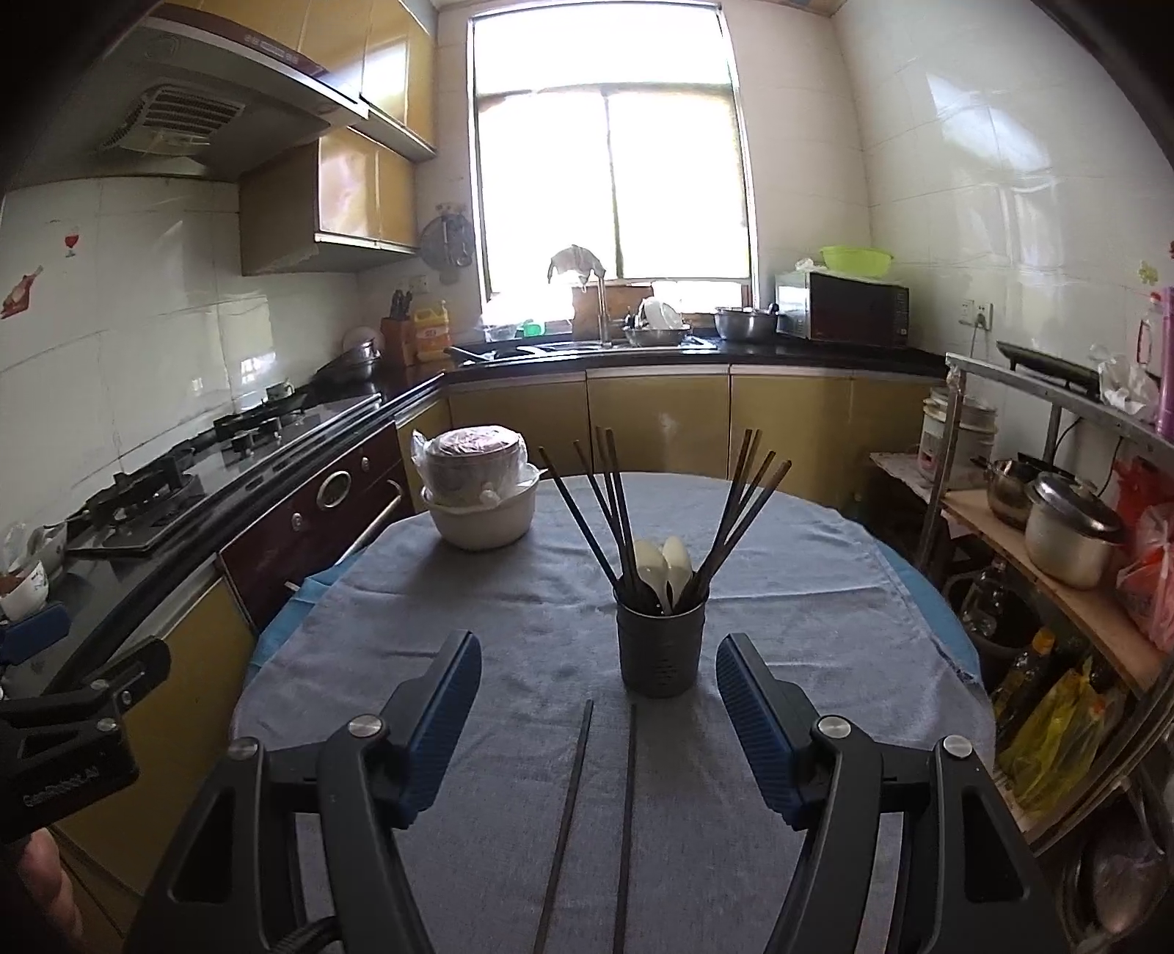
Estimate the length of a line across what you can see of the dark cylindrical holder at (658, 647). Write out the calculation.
Physical size ≈ 7.1 cm
Opposite edges: (619, 648), (699, 651)
Apparent size = √((699 - 619)² + (651 - 648)²) = 80 px
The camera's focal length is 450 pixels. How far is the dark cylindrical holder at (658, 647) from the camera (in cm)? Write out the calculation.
Distance = focal length · physical size / apparent size = 450 · 7.1 / 80 = 39.9 cm
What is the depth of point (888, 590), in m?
0.483
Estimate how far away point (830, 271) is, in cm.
123.5
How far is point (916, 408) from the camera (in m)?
1.241
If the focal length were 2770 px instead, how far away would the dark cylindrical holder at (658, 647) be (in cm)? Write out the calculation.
Distance = focal length · physical size / apparent size = 2770 · 7.1 / 80 = 245.8 cm
